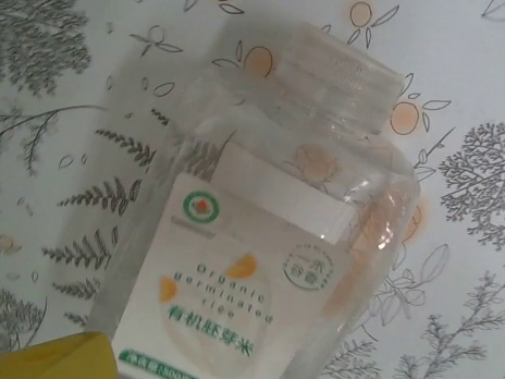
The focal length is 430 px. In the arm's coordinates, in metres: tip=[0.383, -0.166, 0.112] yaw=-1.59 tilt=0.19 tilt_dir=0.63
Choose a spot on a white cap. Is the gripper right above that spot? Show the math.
White cap: pixel (335, 75)
Where the gripper would land: (338, 265)
Offset right in the image ~ -0.004 m
Offset up in the image ~ 0.056 m
Image right, in the arm's axes = (cos(yaw), sin(yaw)) = (cos(-1.59), sin(-1.59)) = (-0.019, -1.000)
Image up, in the arm's axes = (-sin(yaw), cos(yaw)) = (1.000, -0.019)
Move = offset right * image right + offset up * image up = -0.004 * (-0.019, -1.000) + 0.056 * (1.000, -0.019) = (0.056, 0.003) m
New position = tip + move = (0.383, -0.166) + (0.056, 0.003) = (0.439, -0.163) m
Distance to move = sqrt(0.056**2 + 0.003**2) = 0.056 m
Lined up (within 0.02 m)? 0.056 >= 0.02, so no
